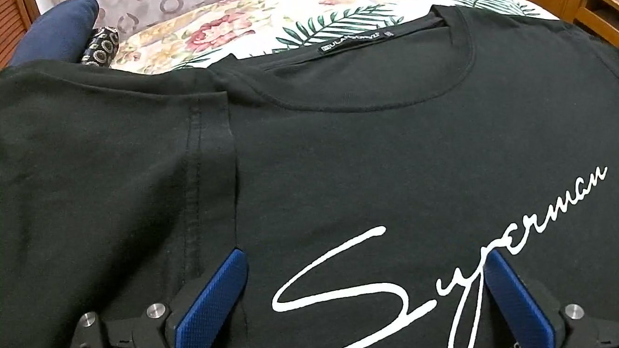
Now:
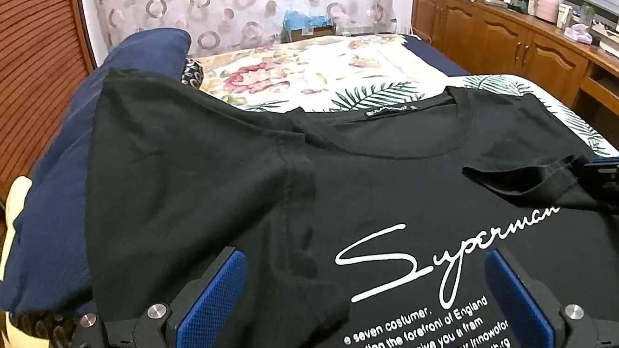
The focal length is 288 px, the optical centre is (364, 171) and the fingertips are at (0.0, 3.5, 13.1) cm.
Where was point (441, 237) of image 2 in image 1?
[445, 244]
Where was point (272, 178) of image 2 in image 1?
[167, 175]
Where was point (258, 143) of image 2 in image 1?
[162, 118]
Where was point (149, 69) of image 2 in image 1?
[28, 59]
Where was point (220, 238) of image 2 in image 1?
[100, 291]
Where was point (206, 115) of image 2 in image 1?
[88, 98]
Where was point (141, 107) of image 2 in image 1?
[5, 116]
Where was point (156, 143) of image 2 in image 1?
[19, 162]
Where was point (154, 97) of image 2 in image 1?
[21, 95]
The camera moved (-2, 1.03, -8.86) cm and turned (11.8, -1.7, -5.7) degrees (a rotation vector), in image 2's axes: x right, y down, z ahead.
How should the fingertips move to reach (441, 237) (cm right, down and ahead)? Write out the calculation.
Same point in image 1: (445, 244)
Lens distortion: small
Corrected for the turn = (445, 244) rotated by (-11.8, 1.7, 5.7) degrees = (450, 322)
Disparity in y = 322 - 237 = 85 px
Pixels from centre = 322 - 171 = 151 px
Depth = (focal length · move down - pixels from centre · move ahead) / disparity = (288 · 1.03 - 151 · (-8.86)) / 85 = (296.64 - (-1337.86)) / 85 = 1634.5 / 85 = 19.2 cm
Right of the camera ≈ 5.3 cm
Down from the camera ≈ 4.7 cm
From the fingertips = (right, down, depth) - fingertips = (5.3, 4.7, 19.2) - (0.0, 3.5, 13.1) = (5.3, 1.2, 6.1) cm
Would the fingertips close on that exact spot? no
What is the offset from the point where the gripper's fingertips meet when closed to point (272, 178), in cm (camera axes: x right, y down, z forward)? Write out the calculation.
Same point in image 1: (167, 175)
Lens distortion: too large to triangulate
Estimated depth ≈ 19.6 cm
Right of the camera ≈ -6.5 cm
Down from the camera ≈ 0.5 cm
From the fingertips = (right, down, depth) - fingertips = (-6.5, 0.5, 19.6) - (0.0, 3.5, 13.1) = (-6.5, -3.0, 6.5) cm
Would the fingertips close on that exact spot? no
